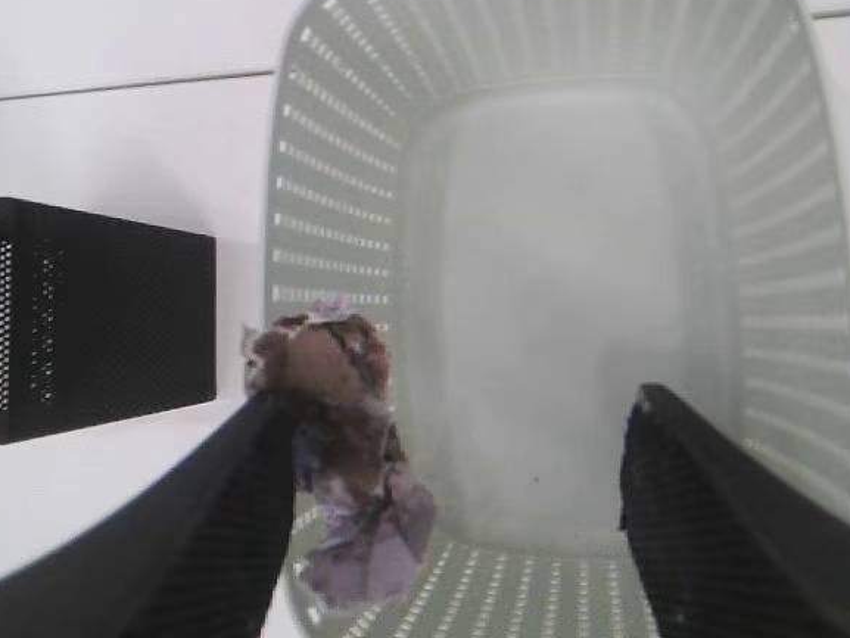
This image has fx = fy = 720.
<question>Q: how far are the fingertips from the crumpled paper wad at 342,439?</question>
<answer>Around 1.9 centimeters, I'd say.</answer>
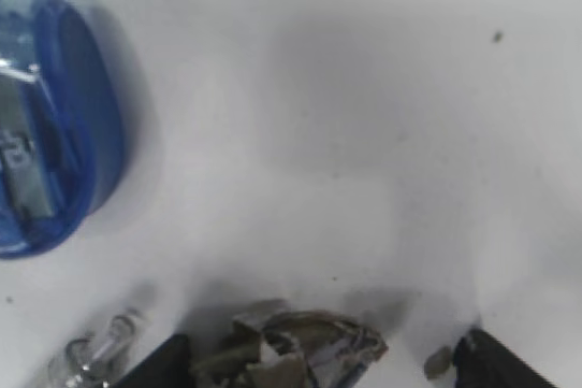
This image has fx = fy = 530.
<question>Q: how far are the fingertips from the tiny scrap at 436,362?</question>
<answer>Around 2.6 centimeters, I'd say.</answer>
